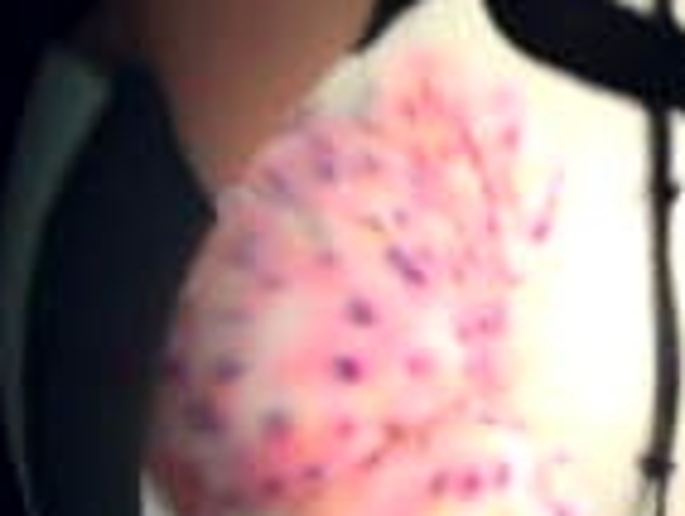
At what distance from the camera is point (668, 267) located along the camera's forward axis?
0.314ft

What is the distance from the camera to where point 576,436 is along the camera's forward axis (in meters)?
0.111

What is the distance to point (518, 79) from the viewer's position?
0.115m

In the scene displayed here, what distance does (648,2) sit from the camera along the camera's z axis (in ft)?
0.314

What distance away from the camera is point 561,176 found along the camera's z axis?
11.1cm

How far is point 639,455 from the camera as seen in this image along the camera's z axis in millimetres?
101

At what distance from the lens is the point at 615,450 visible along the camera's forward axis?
0.105 meters
